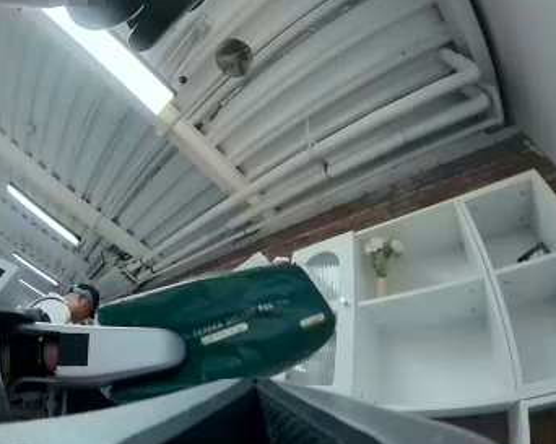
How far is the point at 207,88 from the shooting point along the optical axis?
165.9 centimetres

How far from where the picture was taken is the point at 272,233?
213.2 centimetres

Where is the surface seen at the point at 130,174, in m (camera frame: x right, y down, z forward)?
(-1.538, -0.531, 2.337)

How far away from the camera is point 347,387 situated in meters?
0.593

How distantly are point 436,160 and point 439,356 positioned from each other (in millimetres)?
1184

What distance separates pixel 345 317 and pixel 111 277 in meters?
3.954

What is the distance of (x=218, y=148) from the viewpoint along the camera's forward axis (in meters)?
2.048

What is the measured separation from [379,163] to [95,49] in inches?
74.17

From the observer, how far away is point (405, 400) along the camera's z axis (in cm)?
66.2

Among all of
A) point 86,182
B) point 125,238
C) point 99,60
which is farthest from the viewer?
point 125,238

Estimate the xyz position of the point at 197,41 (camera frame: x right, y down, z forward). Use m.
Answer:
(-0.510, -1.223, 1.427)

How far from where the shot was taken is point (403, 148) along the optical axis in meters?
1.389

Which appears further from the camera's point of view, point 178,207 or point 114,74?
point 178,207

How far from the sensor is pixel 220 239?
2.233 metres

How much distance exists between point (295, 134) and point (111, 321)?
1.889m

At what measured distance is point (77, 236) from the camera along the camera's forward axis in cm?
273.5

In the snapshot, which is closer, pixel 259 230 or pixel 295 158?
pixel 295 158

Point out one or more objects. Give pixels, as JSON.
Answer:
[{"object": "pack", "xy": [226, 319]}]
